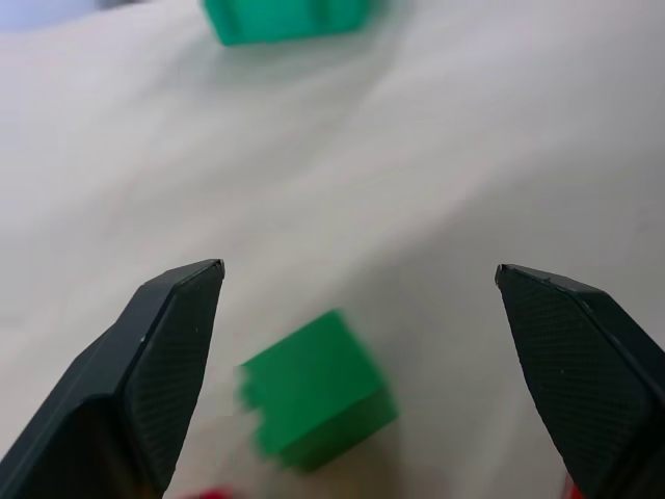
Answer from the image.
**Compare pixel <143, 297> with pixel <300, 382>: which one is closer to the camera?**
pixel <143, 297>

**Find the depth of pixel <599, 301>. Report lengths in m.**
~0.073 m

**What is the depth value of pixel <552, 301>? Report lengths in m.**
~0.080 m

